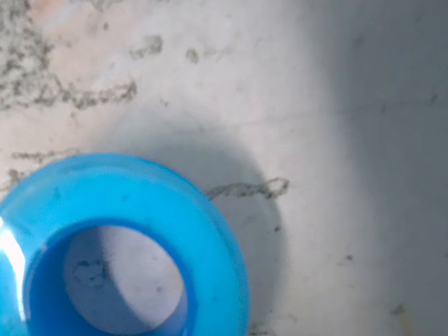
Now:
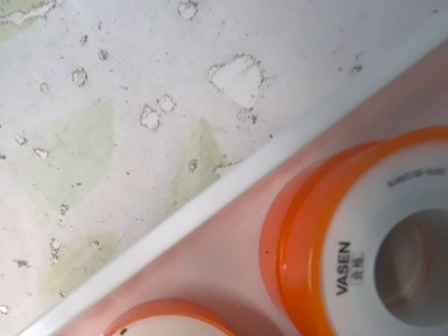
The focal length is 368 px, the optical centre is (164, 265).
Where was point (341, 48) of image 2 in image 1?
out of view
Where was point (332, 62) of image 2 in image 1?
out of view
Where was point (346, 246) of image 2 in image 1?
out of view
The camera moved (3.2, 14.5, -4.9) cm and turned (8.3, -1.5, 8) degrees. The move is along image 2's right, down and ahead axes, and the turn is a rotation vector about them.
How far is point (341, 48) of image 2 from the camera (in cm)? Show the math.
In image 1: out of view, so can't triangulate
Depth ≈ 14.6 cm
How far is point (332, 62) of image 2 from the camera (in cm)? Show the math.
In image 1: out of view, so can't triangulate
Depth ≈ 14.7 cm
